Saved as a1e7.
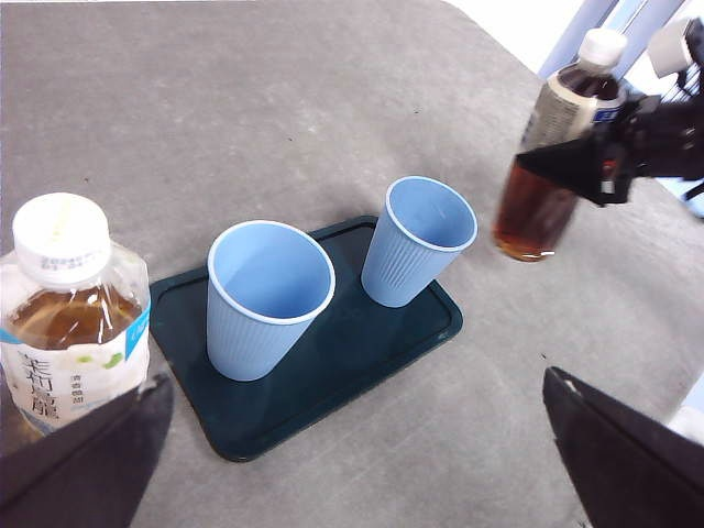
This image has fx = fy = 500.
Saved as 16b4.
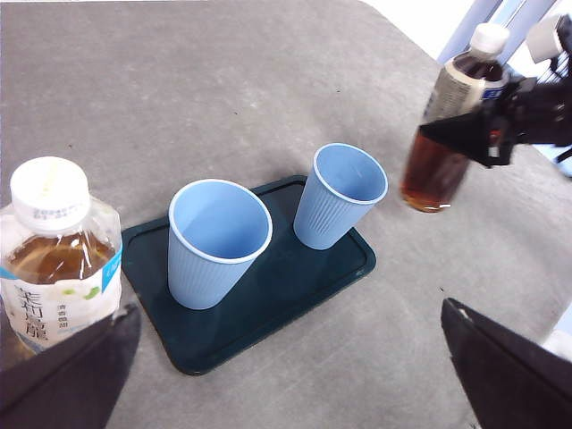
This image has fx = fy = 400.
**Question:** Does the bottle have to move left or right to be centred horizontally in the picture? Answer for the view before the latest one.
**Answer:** Right.

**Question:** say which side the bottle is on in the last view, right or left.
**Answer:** Left.

